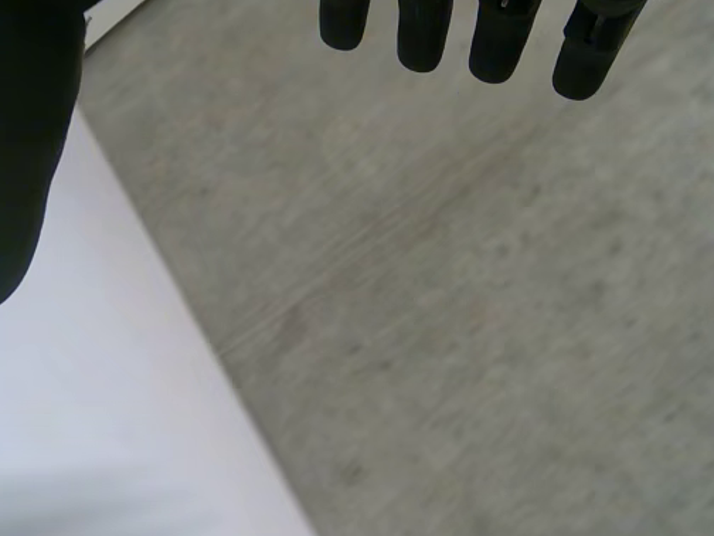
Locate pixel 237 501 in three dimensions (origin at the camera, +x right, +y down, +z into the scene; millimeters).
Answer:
(-107, 209, 492)

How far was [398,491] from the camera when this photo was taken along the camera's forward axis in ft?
1.969

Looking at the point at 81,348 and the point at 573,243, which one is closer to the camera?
the point at 81,348

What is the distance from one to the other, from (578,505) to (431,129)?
44.8 centimetres

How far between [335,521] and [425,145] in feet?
1.482

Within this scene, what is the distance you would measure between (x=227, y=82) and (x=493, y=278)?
1.562ft

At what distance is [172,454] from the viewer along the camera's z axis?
0.446 meters

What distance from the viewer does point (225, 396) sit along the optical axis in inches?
25.02

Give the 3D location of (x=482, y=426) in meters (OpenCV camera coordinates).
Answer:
(0.131, 0.167, 0.597)

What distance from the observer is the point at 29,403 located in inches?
13.16

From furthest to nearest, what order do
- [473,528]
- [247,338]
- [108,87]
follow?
[108,87] → [247,338] → [473,528]

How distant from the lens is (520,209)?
2.132ft

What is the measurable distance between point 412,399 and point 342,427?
8.7 centimetres

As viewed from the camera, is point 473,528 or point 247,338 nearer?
point 473,528

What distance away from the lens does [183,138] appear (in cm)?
80.2

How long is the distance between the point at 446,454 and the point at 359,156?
0.373 meters

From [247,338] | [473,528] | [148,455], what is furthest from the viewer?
[247,338]

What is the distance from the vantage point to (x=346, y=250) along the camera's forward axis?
69.0 cm

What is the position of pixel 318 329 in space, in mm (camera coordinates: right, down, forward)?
(-48, 74, 672)

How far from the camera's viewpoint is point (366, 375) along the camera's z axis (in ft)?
2.107

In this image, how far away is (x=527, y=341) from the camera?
1.999ft

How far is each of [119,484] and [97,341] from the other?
13.9cm

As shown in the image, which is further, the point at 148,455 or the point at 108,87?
the point at 108,87
